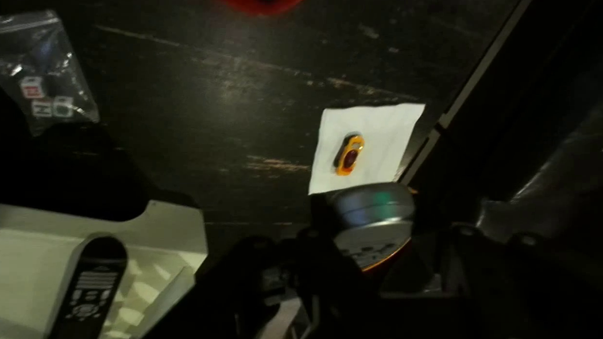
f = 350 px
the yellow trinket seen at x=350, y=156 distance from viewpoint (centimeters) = 54.5
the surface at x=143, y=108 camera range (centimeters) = 42.1
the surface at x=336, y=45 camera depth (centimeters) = 44.0
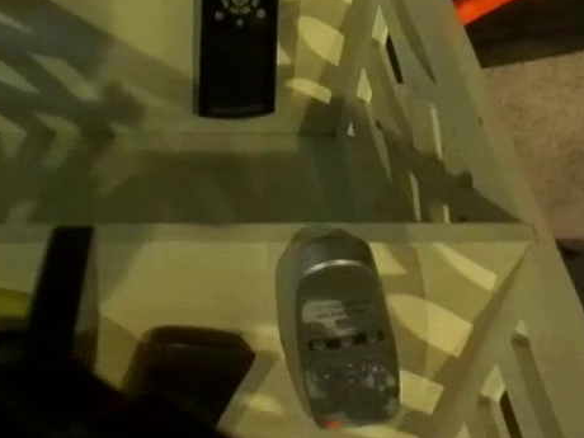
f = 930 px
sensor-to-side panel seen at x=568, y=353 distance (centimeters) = 41.7
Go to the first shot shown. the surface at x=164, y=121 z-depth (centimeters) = 43.9
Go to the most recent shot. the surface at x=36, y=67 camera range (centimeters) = 71.8
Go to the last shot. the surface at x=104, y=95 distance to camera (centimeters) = 75.0
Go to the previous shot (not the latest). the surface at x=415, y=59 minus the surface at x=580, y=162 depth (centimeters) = -29.5
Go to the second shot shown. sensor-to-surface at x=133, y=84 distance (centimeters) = 74.6
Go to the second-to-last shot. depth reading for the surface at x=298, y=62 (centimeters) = 44.1
